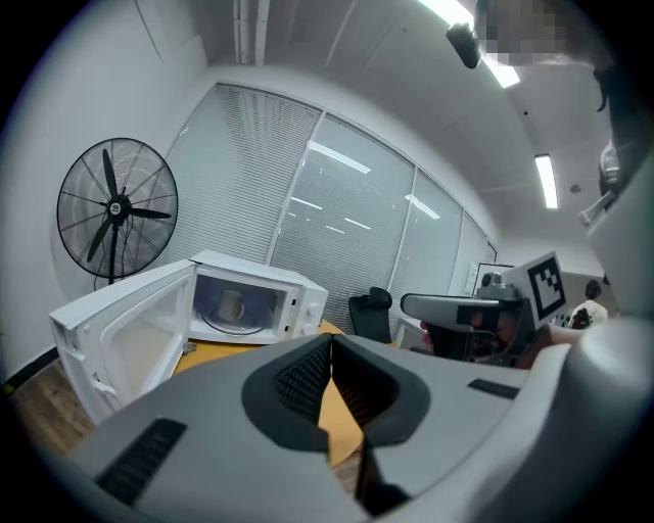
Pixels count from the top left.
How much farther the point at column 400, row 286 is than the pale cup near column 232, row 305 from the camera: 100.8 centimeters.
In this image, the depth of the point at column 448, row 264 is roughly 175.7 centimeters.
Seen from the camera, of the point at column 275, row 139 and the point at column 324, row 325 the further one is the point at column 275, row 139.
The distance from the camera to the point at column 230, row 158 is 89.9 centimeters.
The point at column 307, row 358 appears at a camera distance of 7.7 centimeters.
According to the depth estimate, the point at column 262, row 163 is 98.2 centimeters from the camera.
